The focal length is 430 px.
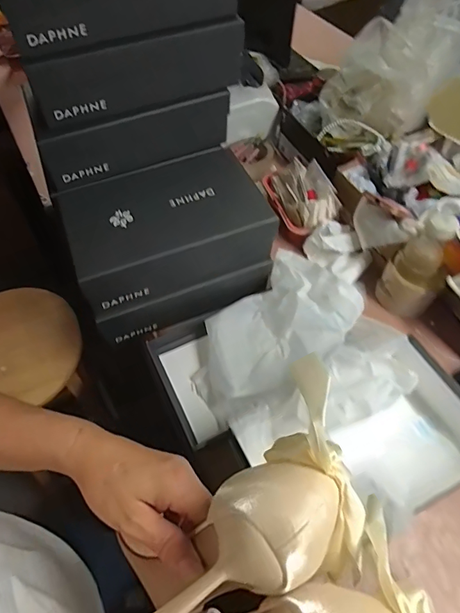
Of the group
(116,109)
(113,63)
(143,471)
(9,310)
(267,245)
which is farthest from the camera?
(9,310)

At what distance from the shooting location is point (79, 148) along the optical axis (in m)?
0.588

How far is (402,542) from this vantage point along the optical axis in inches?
23.78

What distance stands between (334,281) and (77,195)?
418 mm

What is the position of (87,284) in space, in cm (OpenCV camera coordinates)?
(-19.7, -3.3, 56.3)

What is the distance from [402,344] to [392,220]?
0.207 meters

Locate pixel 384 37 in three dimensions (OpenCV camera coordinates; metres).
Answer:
(0.287, -0.510, 0.791)

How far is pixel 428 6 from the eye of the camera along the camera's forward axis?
2.446 ft

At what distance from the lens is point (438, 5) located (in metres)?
0.739

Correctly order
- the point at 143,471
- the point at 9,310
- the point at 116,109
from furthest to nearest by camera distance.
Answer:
the point at 9,310
the point at 116,109
the point at 143,471

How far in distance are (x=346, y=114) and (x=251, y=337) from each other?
49.4 cm

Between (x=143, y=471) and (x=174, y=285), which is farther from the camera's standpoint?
(x=174, y=285)

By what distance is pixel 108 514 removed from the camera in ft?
1.012

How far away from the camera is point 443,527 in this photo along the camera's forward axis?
620mm

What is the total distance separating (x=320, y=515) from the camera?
0.892 ft

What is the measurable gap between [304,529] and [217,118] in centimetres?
58.3

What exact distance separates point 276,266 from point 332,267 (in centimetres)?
11.2

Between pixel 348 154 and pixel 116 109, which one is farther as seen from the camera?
pixel 348 154

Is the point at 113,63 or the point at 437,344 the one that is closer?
the point at 113,63

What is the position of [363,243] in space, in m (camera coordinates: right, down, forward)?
(0.228, -0.116, 0.770)

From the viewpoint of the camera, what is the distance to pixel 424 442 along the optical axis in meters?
0.667

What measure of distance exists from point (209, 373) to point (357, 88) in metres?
0.607

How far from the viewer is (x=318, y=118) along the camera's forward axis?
35.40 inches
